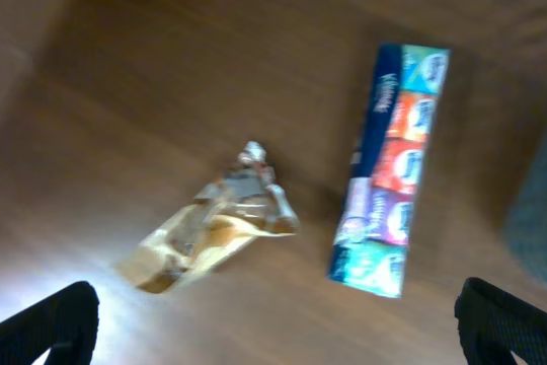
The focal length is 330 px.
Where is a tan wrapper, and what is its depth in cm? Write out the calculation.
Position in the image: (238, 211)
Endpoints: (157, 292), (275, 184)
Apparent span = √((275 - 157)² + (292 - 184)²) = 160 px
Real span ≈ 17.5 cm
Depth = focal length · real span / apparent span = 330 · 17.5 / 160 = 36.1 cm
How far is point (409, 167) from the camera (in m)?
0.340
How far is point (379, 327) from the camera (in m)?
0.379
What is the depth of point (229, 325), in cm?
40.3
